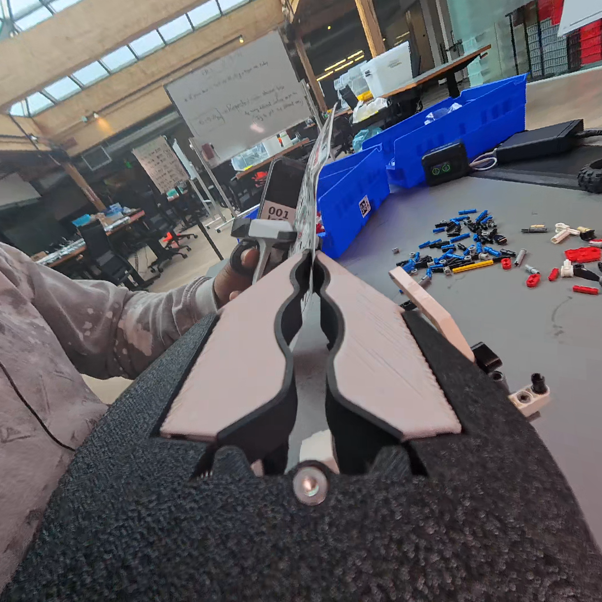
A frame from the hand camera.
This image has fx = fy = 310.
lens-to-pixel (377, 207) distance (metres)	0.62
sensor-to-pixel (285, 378) distance (metres)	0.08
pixel (348, 414) distance from lens (metres)	0.07
pixel (43, 16) observed depth (metres)	4.68
dist pixel (377, 207) to pixel (523, 425) (metres)	0.60
foreground pick, pixel (523, 425) vs pixel (240, 296)	pixel (523, 425)
pixel (434, 305) range from camera (metres)	0.17
